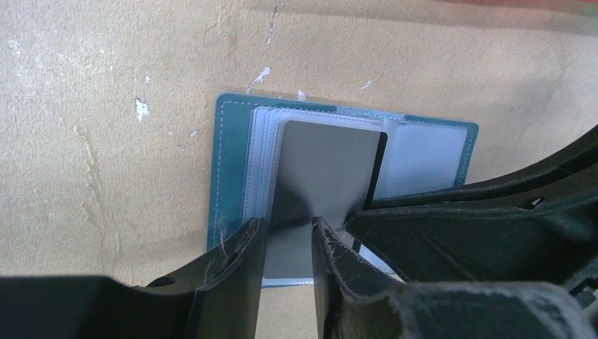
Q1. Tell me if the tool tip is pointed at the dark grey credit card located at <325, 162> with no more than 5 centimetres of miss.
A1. Yep

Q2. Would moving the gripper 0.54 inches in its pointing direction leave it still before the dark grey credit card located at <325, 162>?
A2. Yep

